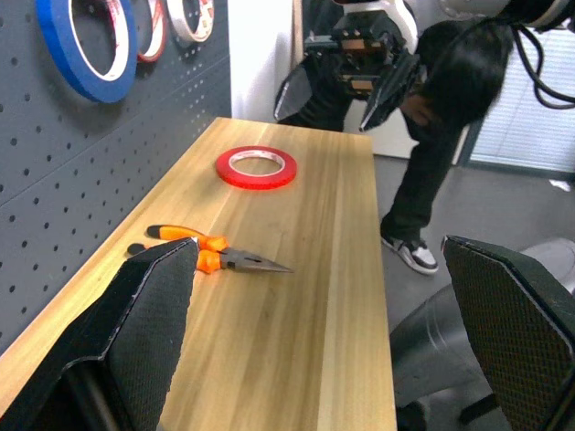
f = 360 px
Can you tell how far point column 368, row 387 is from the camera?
25.8 centimeters.
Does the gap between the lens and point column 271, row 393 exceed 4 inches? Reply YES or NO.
YES.
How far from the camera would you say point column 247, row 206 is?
43.6 centimeters.
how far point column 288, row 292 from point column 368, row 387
10.5 centimeters.
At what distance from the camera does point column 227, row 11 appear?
65.7 centimeters.
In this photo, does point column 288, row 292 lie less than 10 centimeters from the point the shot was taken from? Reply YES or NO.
NO.
